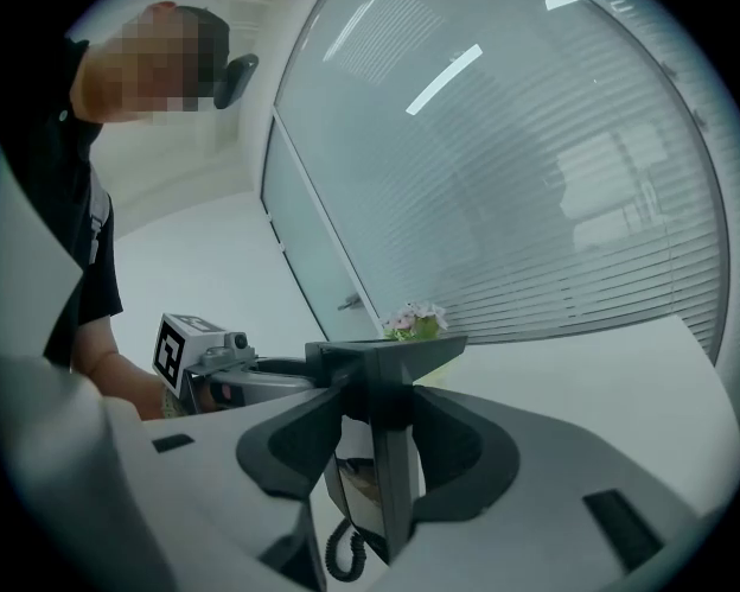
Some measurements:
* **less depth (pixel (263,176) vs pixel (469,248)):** pixel (469,248)
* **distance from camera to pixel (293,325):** 1.5 metres
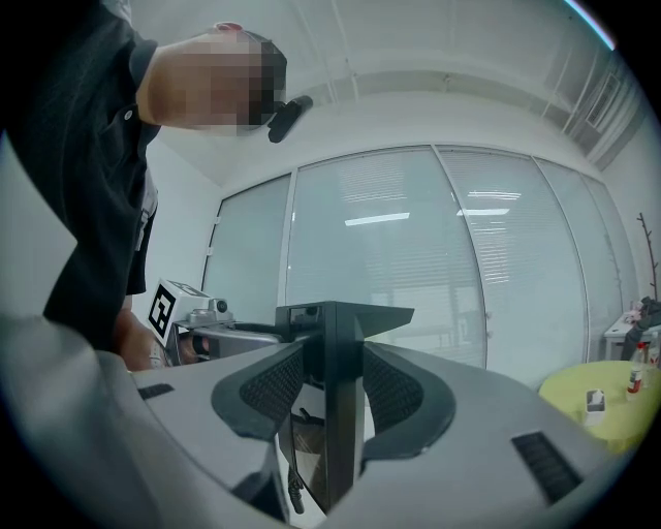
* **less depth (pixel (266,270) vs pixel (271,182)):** pixel (266,270)
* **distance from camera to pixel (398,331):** 0.7 metres
